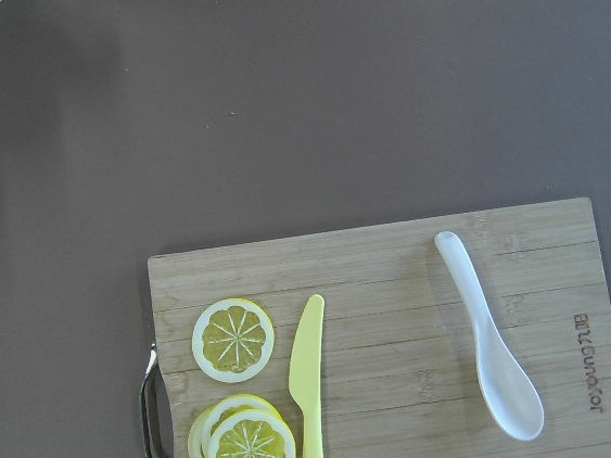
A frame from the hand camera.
Prompt: Give me the range from the camera to point (x=320, y=346).
Response: About 35.8 cm from the camera.

Prompt: How far back from the lens is point (x=452, y=175)?
Response: The depth is 38.9 cm.

Prompt: Tell me the distance between the camera and point (x=54, y=72).
Response: 39.7 cm or so.

